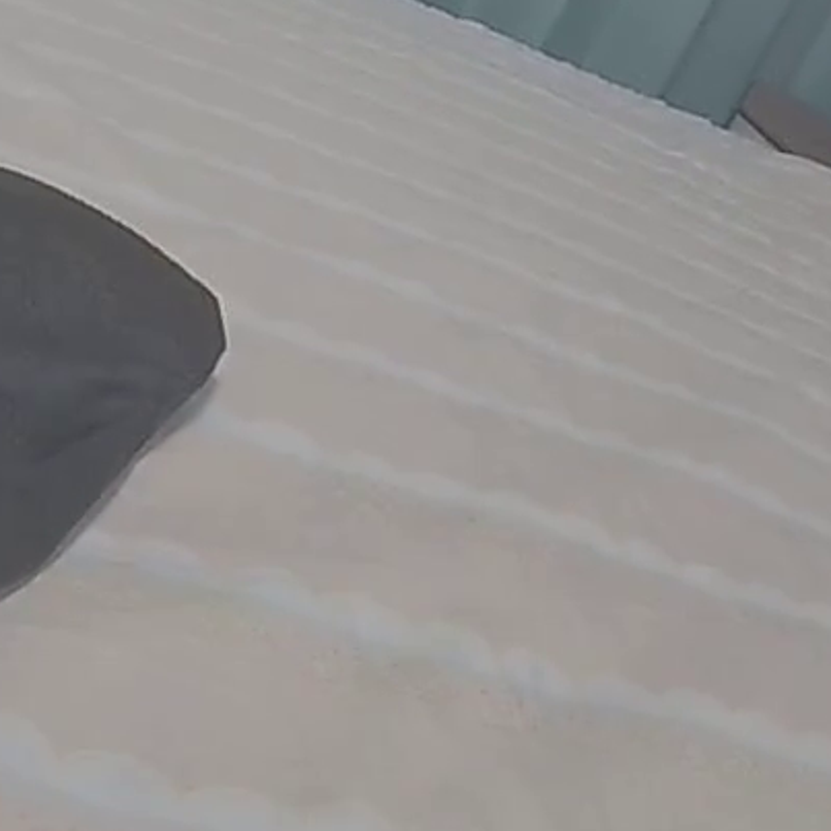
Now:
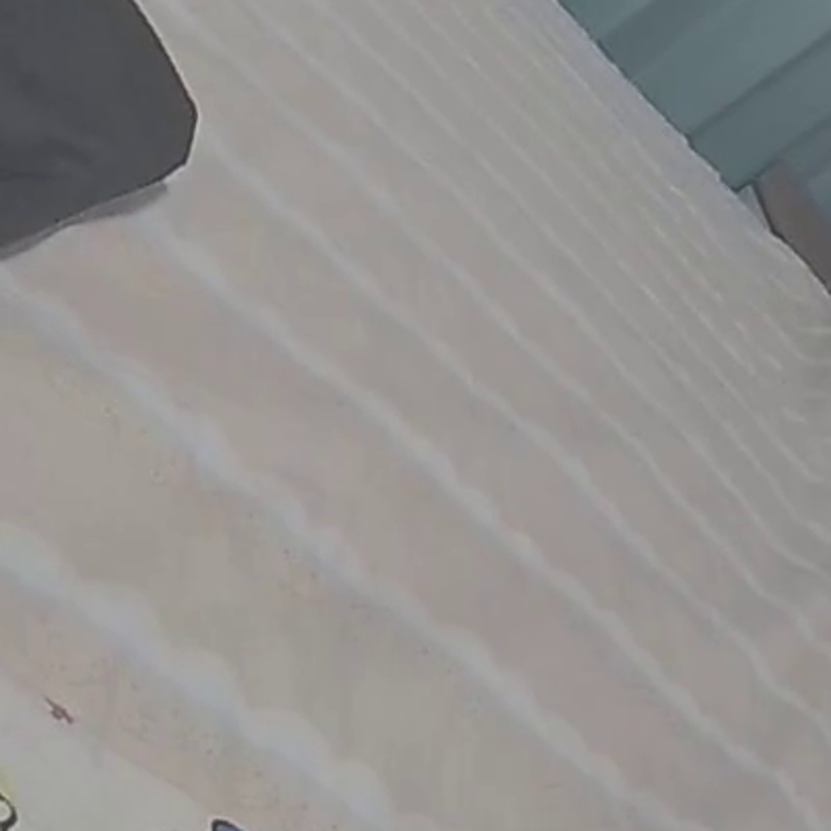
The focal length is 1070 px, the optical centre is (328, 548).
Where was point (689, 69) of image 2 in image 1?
[634, 34]
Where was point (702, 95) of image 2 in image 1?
[656, 53]
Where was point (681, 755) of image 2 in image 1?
out of view
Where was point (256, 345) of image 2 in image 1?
[368, 496]
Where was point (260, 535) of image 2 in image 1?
[453, 687]
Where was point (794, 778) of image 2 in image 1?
out of view
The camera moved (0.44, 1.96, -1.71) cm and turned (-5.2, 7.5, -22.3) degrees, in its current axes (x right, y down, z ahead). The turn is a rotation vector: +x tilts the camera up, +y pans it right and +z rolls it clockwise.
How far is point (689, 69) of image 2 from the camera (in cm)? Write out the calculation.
Same point in image 1: (634, 34)
Lens distortion: too large to triangulate
Estimated depth: about 145.6 cm
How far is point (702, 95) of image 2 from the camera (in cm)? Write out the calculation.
Same point in image 1: (656, 53)
Lens distortion: too large to triangulate
Estimated depth: about 148.5 cm
